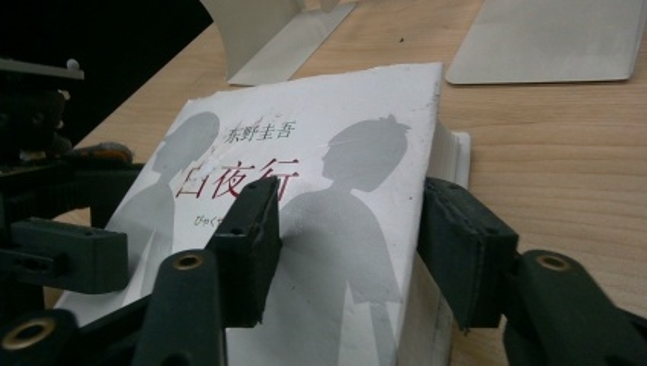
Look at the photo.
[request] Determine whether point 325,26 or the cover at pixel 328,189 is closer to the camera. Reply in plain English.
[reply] In the depth comparison of point 325,26 and the cover at pixel 328,189, the closer one is the cover at pixel 328,189.
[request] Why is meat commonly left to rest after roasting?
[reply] Resting allows the juices to redistribute, so that fewer are lost when the meat is carved.
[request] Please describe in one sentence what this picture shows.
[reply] A thick white book with grey silhouettes of two figures on its front lies on a wooden surface, with dark gripper fingers in the foreground and pale flat plates behind it.
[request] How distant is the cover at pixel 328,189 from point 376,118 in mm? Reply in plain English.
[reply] The 3D distance between point 376,118 and the cover at pixel 328,189 comes to 32 mm.
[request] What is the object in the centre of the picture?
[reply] It is a thick white book with grey silhouettes and East Asian lettering on its front.
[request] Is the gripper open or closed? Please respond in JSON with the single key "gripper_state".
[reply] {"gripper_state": "open"}
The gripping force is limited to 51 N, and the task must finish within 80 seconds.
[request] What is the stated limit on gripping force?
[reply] 51 N
